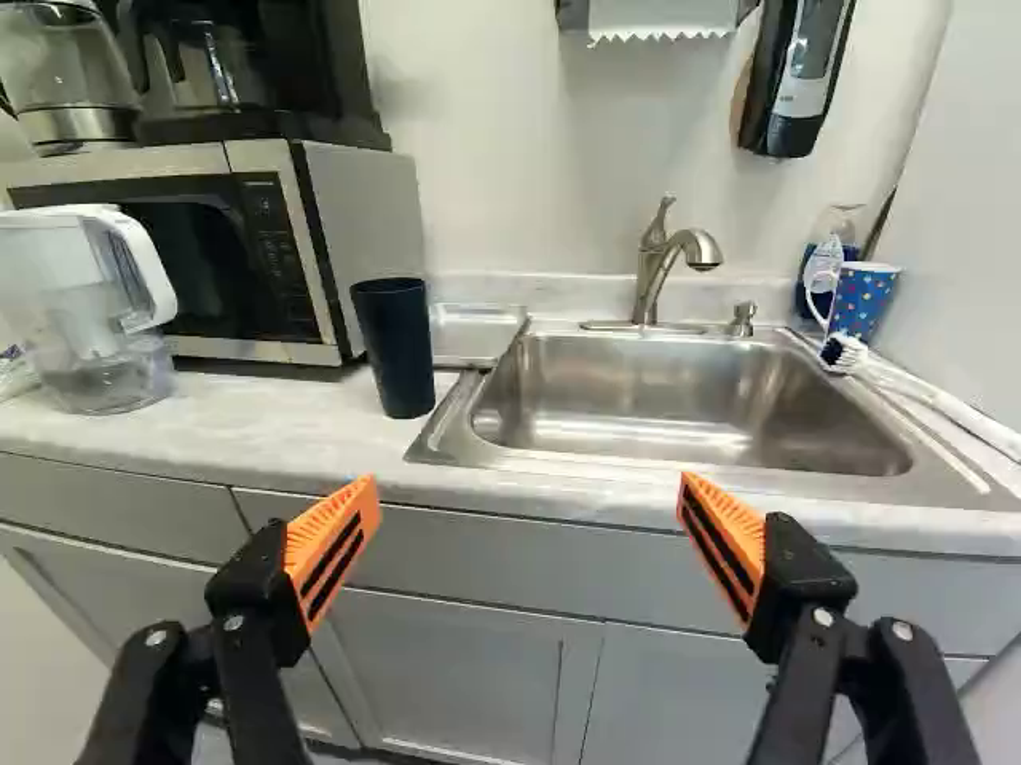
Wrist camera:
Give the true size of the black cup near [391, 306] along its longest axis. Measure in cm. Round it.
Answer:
Approx. 18 cm.
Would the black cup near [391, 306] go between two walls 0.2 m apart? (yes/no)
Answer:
Yes.
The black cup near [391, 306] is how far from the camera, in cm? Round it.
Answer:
Approx. 43 cm.
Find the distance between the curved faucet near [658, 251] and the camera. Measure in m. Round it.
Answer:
Approx. 0.71 m.
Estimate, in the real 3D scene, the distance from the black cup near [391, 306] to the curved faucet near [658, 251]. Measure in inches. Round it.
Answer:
Approx. 20 in.
